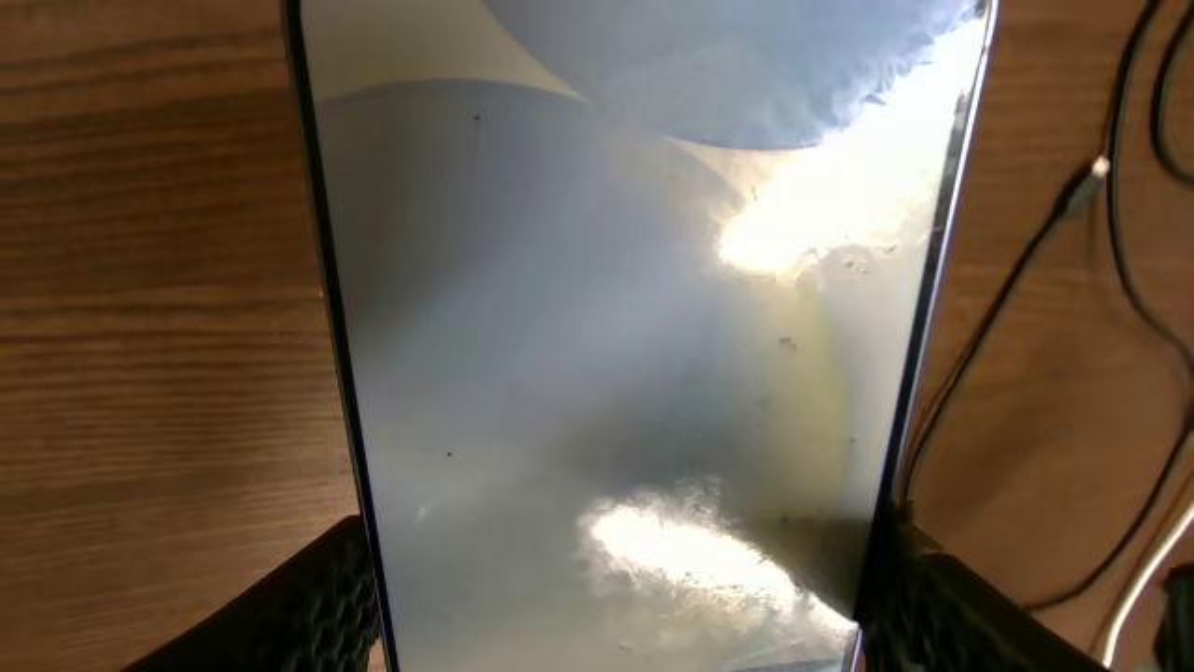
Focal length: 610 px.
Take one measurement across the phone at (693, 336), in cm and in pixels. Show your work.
True size ~ 7.6 cm
Edge pixels: (334, 336), (926, 336)
Size in pixels = 926 - 334 = 592 px
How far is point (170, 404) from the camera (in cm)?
22.2
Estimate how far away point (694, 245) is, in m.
0.073
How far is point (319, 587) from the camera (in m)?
0.076
